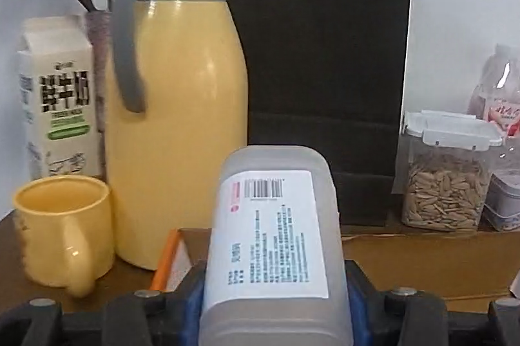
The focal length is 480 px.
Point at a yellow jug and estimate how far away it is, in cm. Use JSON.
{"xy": [181, 104], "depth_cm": 40.1}
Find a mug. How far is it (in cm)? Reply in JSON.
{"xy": [65, 229], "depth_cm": 36.3}
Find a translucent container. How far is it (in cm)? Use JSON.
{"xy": [274, 271], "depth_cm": 12.2}
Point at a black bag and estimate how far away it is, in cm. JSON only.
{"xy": [323, 59], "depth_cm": 52.6}
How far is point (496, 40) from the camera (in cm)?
60.8
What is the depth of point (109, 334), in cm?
8.3
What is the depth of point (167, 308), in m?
0.109
